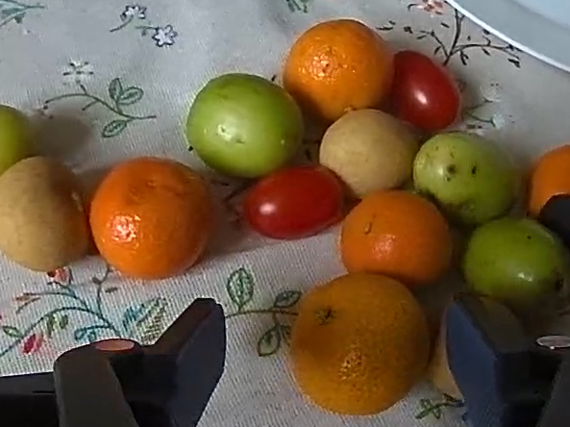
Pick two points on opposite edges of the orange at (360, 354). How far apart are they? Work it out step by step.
Actual span ≈ 3.4 cm
Endpoints: (360, 273), (360, 414)
Apparent span = 414 - 273 = 141 px
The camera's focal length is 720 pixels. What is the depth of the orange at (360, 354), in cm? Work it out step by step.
Distance = focal length × actual span / apparent span = 720 × 3.4 / 141 = 17.4 cm
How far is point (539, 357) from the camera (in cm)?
10.1
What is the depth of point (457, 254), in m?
0.195
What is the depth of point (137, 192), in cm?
17.1
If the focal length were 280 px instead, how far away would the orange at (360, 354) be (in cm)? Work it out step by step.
Distance = focal length × actual span / apparent span = 280 × 3.4 / 141 = 6.8 cm
